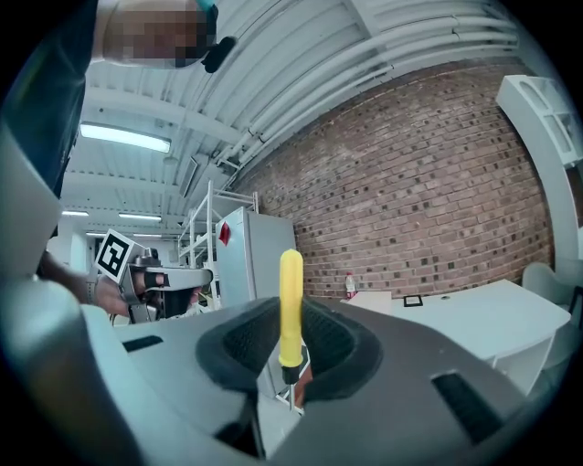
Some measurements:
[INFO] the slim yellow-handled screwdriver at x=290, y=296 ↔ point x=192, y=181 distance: 2812 mm
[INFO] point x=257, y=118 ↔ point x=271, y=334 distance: 2089 mm
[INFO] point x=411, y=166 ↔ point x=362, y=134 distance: 492 mm
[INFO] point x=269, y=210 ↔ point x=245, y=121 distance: 1248 mm
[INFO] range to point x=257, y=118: 1435 mm
